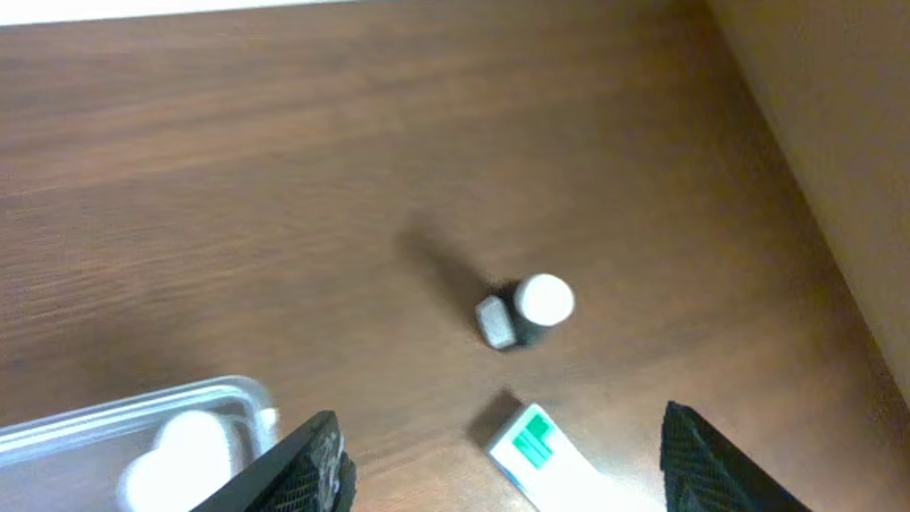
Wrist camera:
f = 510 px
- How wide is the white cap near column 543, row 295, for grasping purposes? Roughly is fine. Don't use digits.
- four centimetres
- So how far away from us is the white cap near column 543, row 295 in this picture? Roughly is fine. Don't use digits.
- thirty-three centimetres
